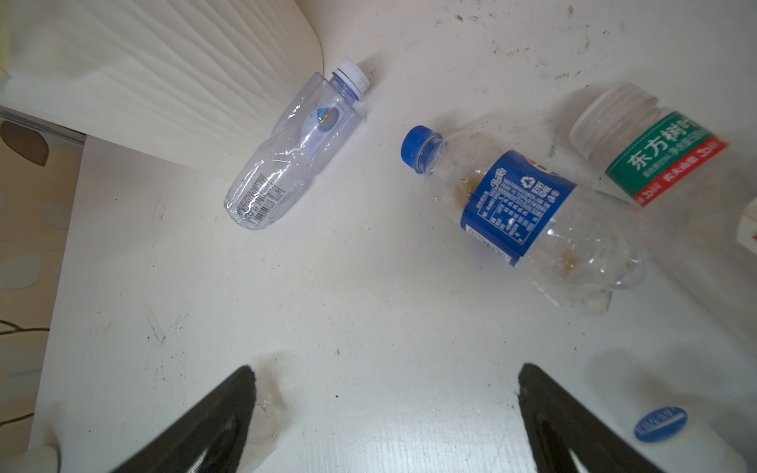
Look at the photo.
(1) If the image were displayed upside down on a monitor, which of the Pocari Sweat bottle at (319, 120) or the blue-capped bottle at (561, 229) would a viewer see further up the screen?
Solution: The blue-capped bottle
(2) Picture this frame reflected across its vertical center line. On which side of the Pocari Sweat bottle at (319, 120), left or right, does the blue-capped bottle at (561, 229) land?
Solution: Left
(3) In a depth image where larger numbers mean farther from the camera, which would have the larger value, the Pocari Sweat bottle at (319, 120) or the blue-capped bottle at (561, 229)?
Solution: The Pocari Sweat bottle
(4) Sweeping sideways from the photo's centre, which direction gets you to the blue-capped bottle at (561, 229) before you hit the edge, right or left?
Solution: Right
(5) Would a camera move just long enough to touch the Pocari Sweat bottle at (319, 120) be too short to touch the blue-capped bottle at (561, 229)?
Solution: No
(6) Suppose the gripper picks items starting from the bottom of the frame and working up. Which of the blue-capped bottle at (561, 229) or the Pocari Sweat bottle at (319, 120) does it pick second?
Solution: The Pocari Sweat bottle
